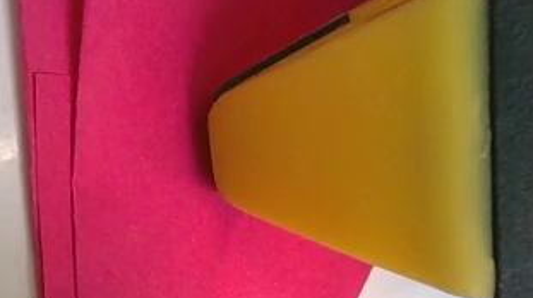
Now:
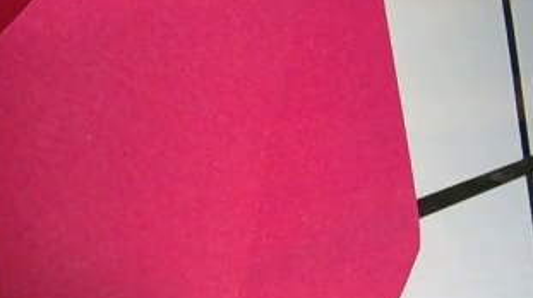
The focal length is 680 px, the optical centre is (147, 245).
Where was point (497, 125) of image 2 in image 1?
hidden
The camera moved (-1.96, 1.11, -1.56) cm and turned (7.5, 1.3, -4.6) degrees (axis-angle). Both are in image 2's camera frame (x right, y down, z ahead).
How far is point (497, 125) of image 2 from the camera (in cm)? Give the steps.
Match in image 1: hidden, so can't triangulate
Depth by eye: about 15.7 cm
